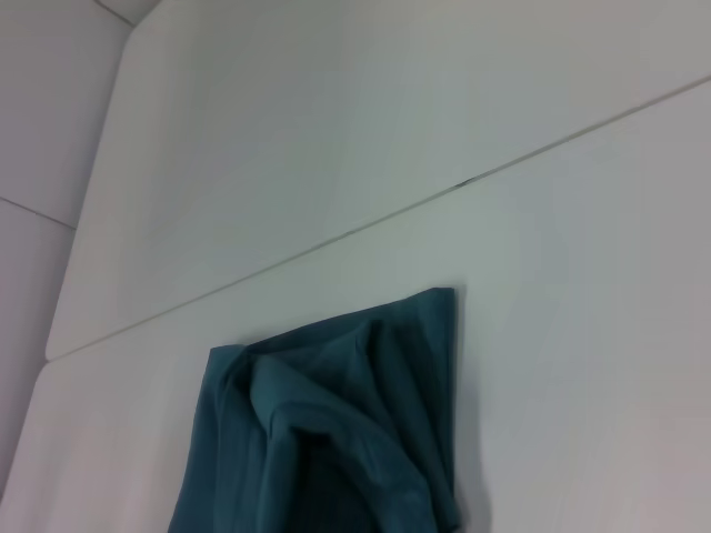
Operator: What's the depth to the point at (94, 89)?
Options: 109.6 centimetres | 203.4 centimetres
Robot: 109.6 centimetres
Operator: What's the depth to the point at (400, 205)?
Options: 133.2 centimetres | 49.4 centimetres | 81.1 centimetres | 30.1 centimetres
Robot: 49.4 centimetres
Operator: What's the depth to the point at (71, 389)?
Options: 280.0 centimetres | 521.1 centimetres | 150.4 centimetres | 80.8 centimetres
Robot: 80.8 centimetres
